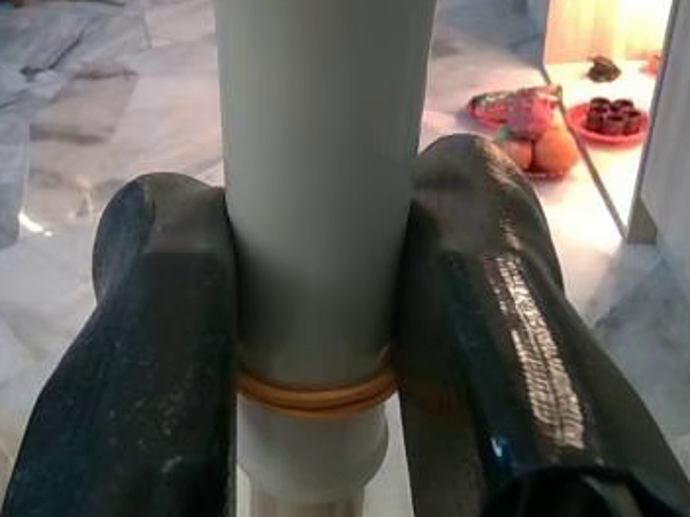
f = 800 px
Give the 3D distance separating pixel [383, 8] and pixel [279, 4]. Use a full sentence. -> The segment joining pixel [383, 8] and pixel [279, 4] has a length of 0.009 m.
Report the depth value at pixel [594, 124]. Use a full sentence. -> The estimated depth of pixel [594, 124] from the camera is 1.510 m.
Which has the larger distance to the camera, pixel [353, 322] or pixel [689, 312]? Use a full sentence. -> For pixel [353, 322] versus pixel [689, 312], the deeper object is pixel [689, 312].
